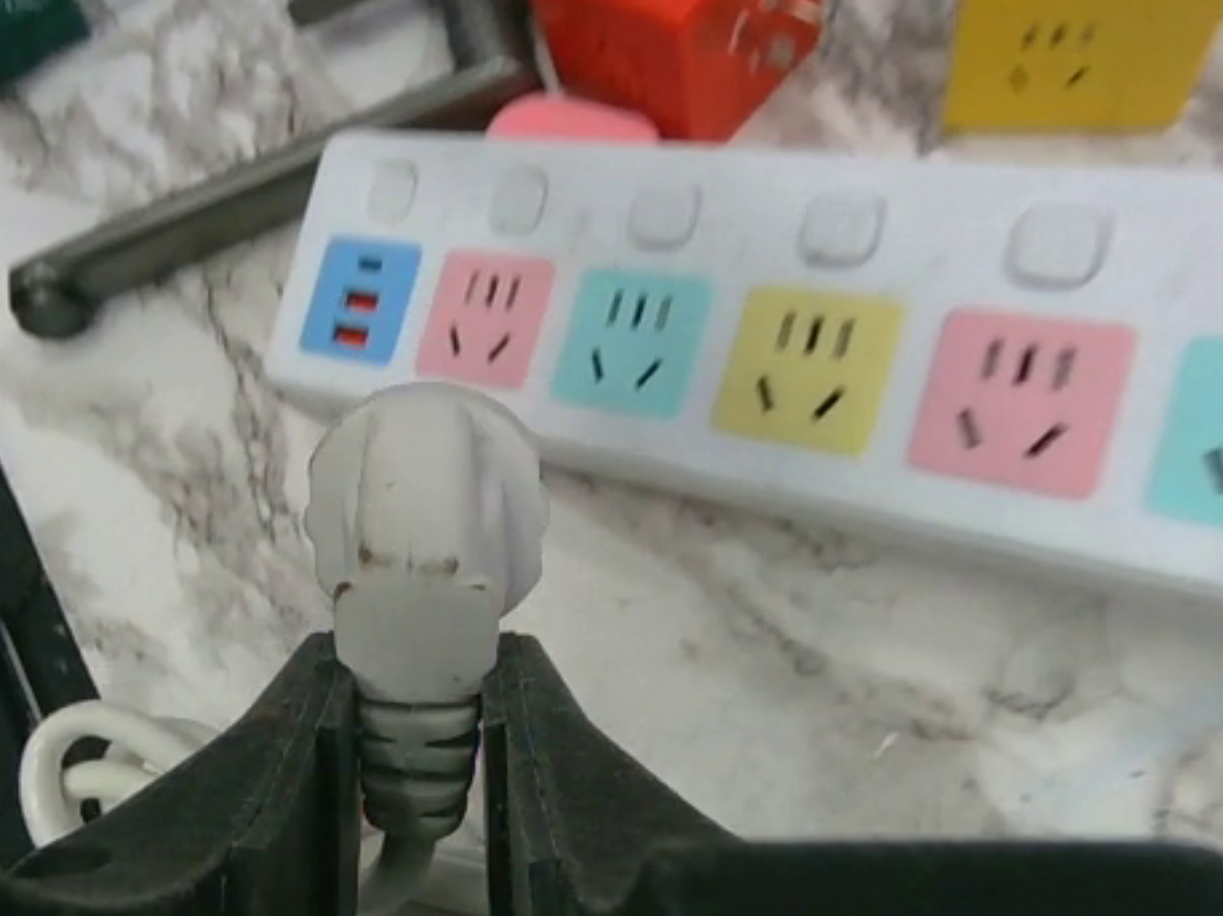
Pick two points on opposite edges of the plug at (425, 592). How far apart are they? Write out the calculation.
True span ≈ 5.7 cm
Opposite edges: (425, 385), (425, 839)
Apparent span = 839 − 385 = 454 px
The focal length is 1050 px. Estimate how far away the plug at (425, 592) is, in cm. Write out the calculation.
Distance = focal length × true span / apparent span = 1050 × 5.7 / 454 = 13.2 cm
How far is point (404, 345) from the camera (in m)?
0.280
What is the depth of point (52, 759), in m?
0.186
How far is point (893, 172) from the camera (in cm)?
22.1
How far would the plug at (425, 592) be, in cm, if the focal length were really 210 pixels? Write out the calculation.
Distance = focal length × true span / apparent span = 210 × 5.7 / 454 = 2.6 cm
